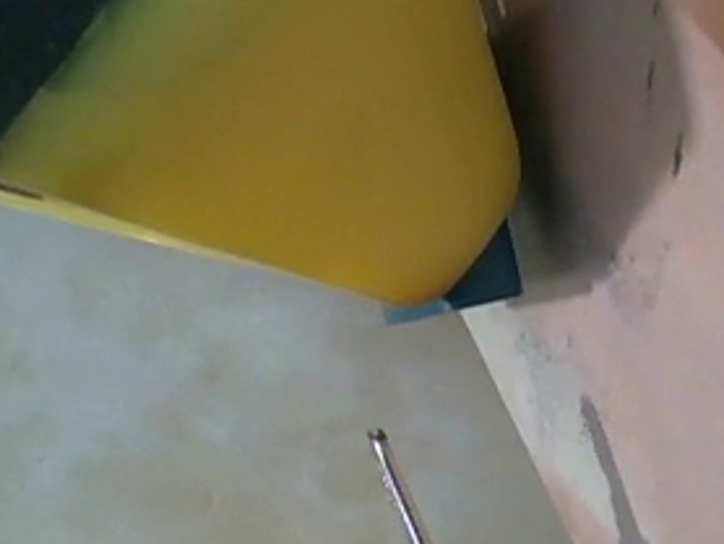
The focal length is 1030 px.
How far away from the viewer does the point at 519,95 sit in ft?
0.316

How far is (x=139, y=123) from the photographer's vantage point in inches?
2.24

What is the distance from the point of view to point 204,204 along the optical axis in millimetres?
62

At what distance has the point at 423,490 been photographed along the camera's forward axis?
15.2 cm

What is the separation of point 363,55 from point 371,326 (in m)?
0.107

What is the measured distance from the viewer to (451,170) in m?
0.076

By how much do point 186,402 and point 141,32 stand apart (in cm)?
11.6

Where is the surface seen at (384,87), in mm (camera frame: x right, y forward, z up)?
(2, 67, 12)

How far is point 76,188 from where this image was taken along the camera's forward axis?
0.056 metres

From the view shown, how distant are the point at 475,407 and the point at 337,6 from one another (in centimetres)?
10.5

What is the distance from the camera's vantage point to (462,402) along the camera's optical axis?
6.27 inches

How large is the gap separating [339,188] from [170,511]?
0.100m

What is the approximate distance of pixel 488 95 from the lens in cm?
7.6

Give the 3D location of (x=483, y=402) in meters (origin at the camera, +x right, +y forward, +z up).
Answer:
(0.019, 0.159, -0.020)
